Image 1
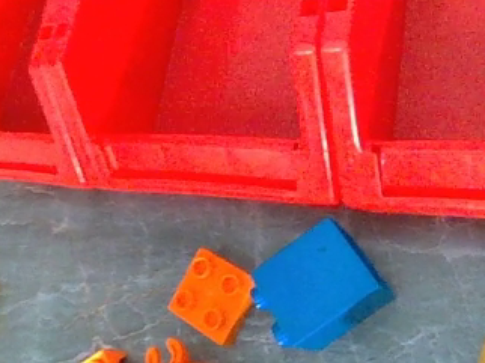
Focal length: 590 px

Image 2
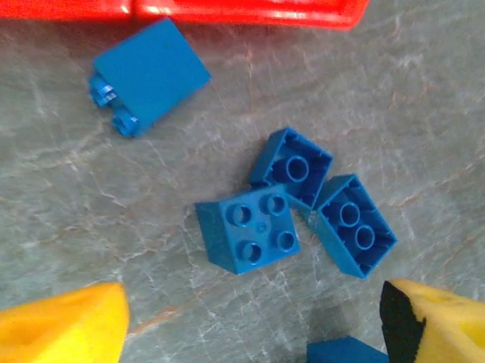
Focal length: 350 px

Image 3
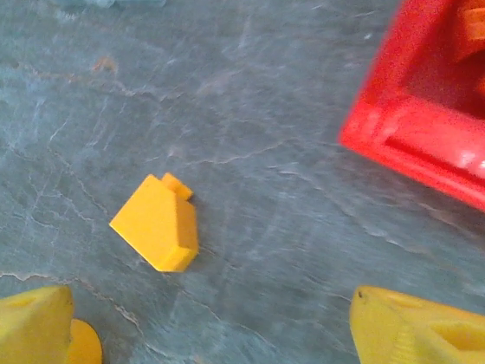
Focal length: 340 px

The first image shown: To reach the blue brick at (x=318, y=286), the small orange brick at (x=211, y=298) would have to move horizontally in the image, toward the right.
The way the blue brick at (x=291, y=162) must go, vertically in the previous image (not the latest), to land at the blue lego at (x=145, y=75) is up.
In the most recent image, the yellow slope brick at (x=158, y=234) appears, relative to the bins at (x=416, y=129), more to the left.
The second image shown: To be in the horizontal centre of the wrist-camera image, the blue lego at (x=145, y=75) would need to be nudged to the right.
